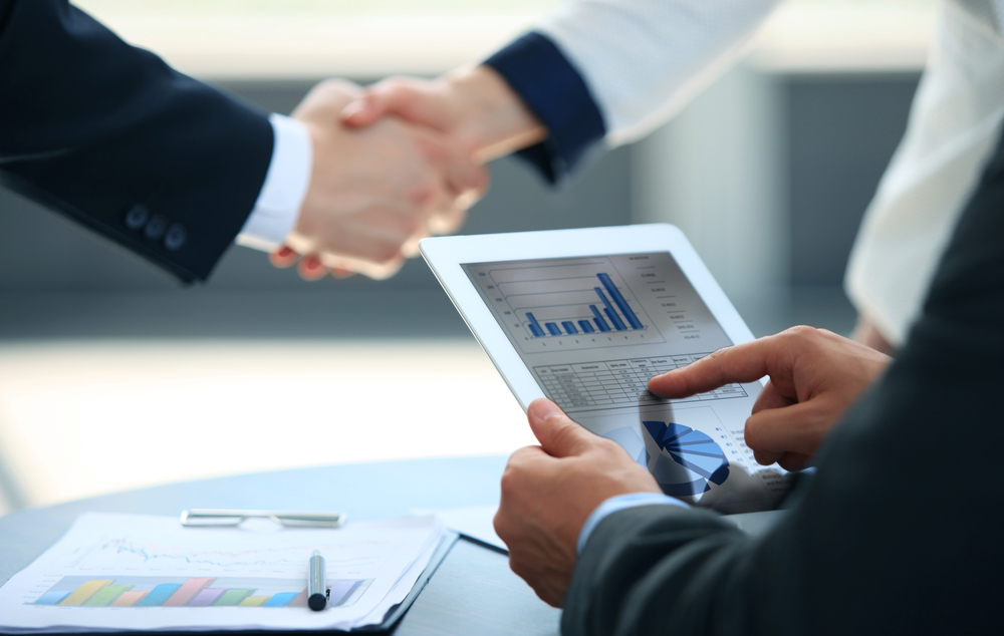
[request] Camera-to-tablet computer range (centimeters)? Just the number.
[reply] 81.3
